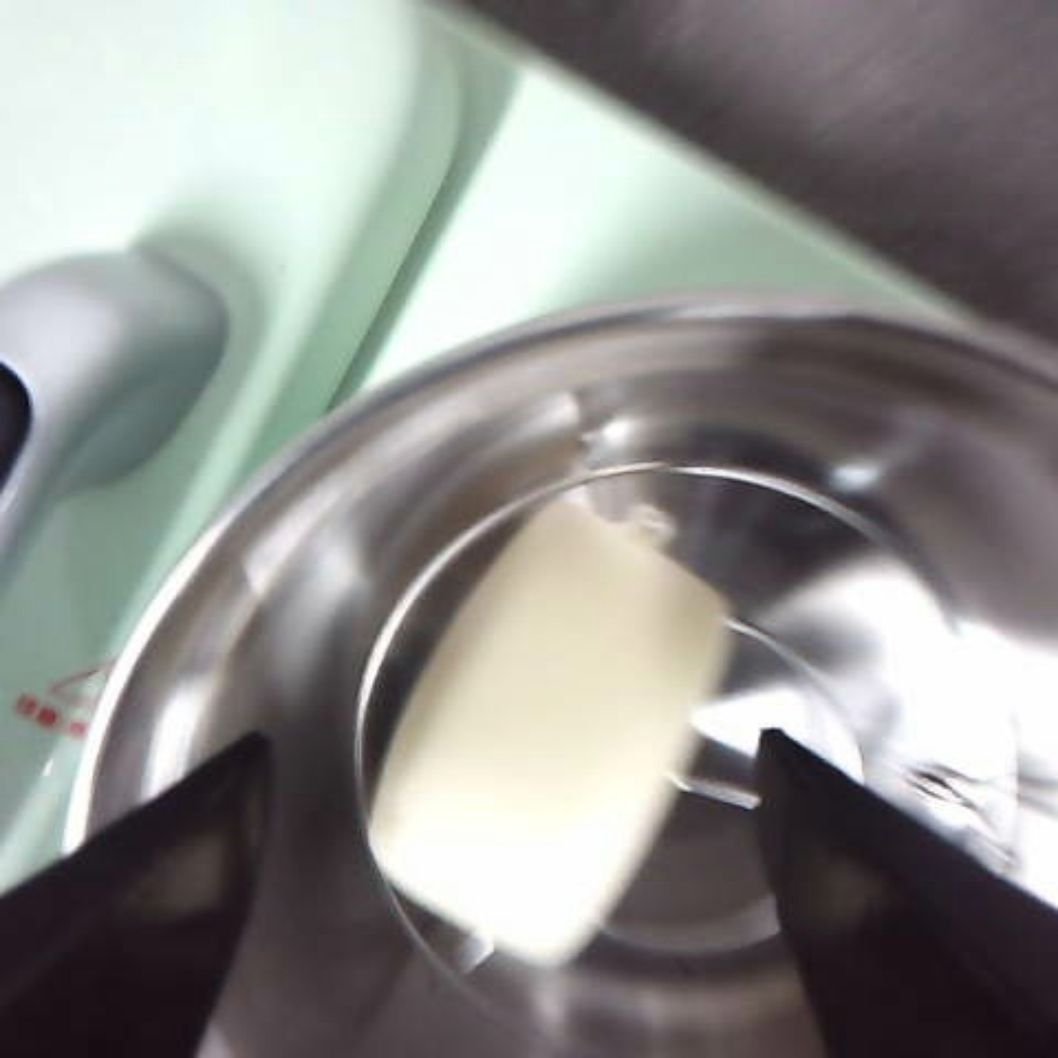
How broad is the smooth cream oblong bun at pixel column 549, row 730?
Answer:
Around 0.037 m across.
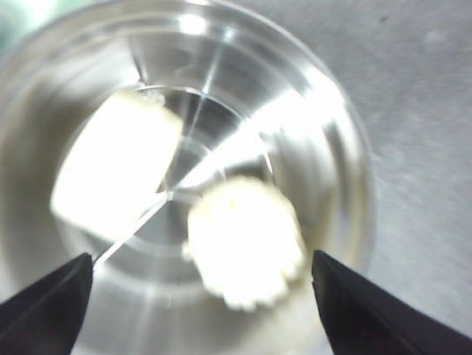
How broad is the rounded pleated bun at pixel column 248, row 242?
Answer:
Around 0.051 m across.
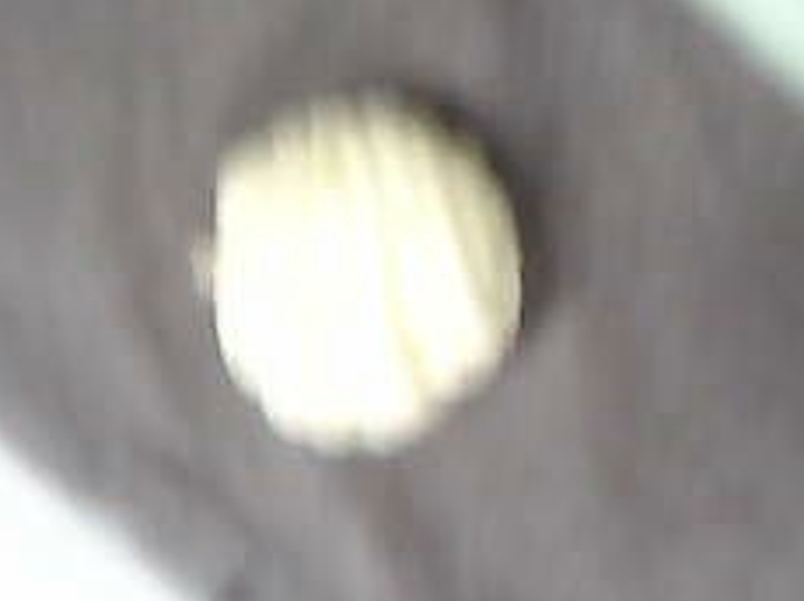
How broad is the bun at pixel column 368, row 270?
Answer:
Around 0.055 m across.
